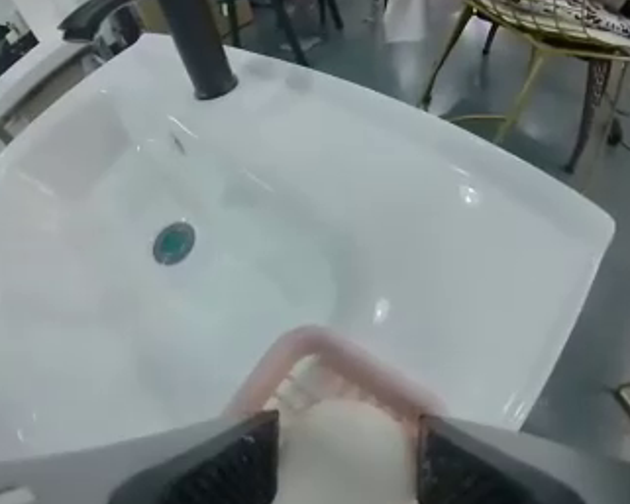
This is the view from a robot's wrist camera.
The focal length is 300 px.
Give an estimate of the distance between the drain located at (175, 242) and point (360, 102). (Unit: centimeters) No need to be exact. -> roughly 26 cm
Determine whether the white sink located at (108, 308) or point (369, 153) is closer to the camera. -> point (369, 153)
Judging from the image, how far is point (177, 44) from the white sink located at (108, 308) (centimeters)? No need to be exact. -> roughly 30 cm
Estimate depth: the drain located at (175, 242). (Unit: centimeters) No need to be exact. -> roughly 35 cm
In this picture, how far from the camera is point (526, 369) (centimeters)? No need to be exact. -> roughly 12 cm
What depth would a depth sensor at the camera report for point (273, 151) (centimeters)? No need to be exact. -> roughly 22 cm
